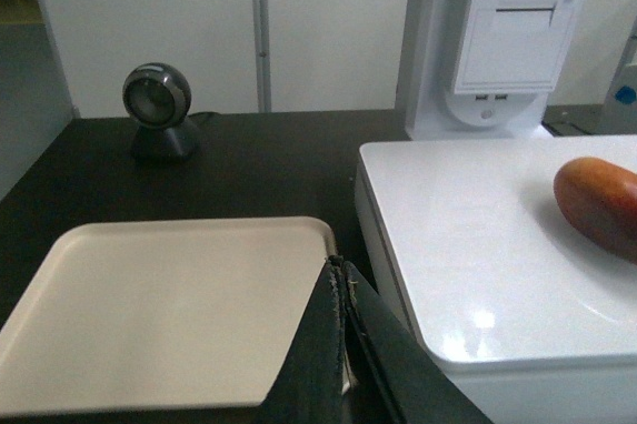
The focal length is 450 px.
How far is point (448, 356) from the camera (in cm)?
26.9
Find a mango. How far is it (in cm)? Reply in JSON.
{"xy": [604, 205], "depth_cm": 32.6}
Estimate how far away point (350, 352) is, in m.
0.09
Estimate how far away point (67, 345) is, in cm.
38.0
